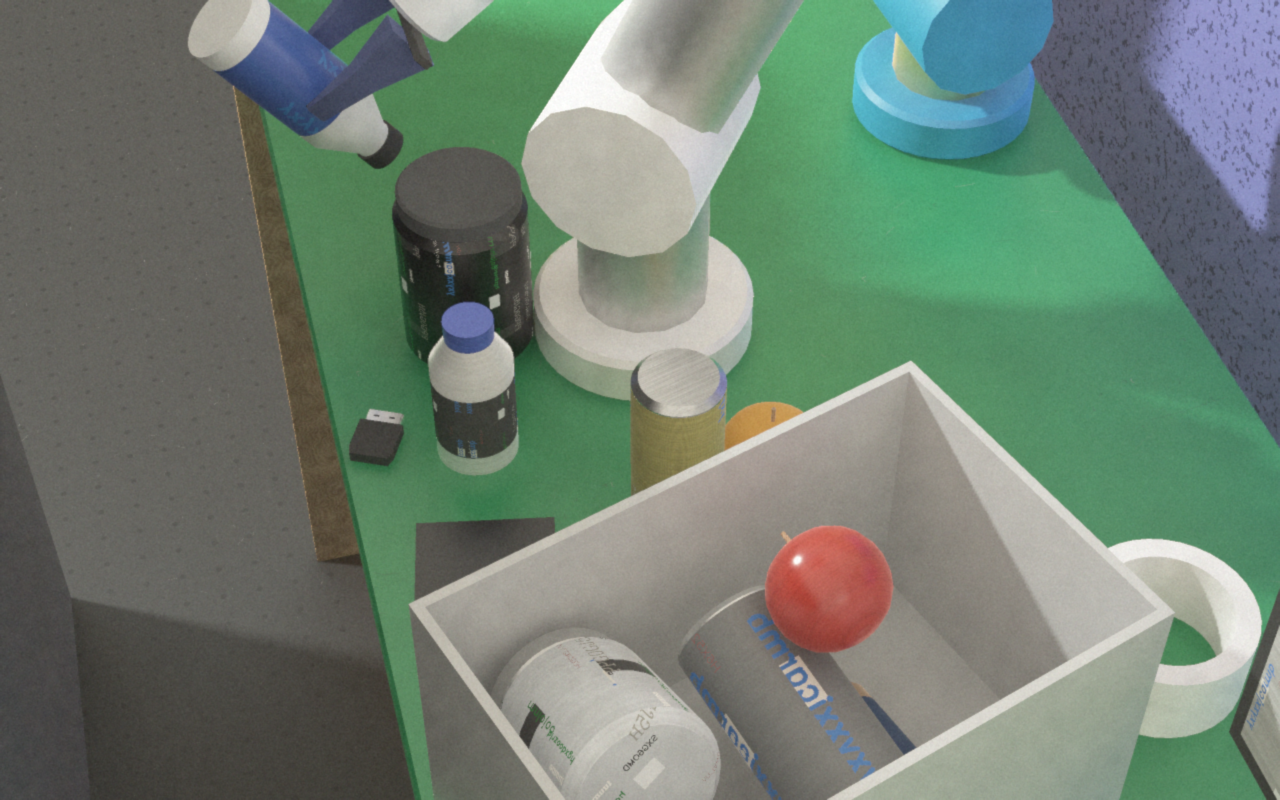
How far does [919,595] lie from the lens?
116.8cm

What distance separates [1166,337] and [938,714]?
0.349 m

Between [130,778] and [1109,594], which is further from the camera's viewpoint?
[130,778]

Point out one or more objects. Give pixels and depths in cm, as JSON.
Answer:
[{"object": "can", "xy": [782, 703], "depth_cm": 100.4}, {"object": "plug", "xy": [377, 438], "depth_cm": 126.5}]

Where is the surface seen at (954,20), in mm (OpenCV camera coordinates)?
(211, -255, 1382)

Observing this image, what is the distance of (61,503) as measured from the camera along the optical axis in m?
2.410

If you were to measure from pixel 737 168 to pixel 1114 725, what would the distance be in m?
0.577

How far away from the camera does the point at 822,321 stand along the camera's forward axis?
4.429 ft

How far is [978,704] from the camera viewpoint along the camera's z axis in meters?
1.133

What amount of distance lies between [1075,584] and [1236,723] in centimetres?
10.2

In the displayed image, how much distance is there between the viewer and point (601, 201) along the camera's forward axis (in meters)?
1.199

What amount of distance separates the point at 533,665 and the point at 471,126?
1.937 feet

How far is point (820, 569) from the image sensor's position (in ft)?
3.227

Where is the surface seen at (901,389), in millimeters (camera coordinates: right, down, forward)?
(138, -6, 1084)

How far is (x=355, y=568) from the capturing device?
234.1cm

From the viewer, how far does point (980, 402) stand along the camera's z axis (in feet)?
4.260

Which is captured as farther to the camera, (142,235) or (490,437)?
(142,235)

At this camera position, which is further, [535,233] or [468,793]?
[535,233]
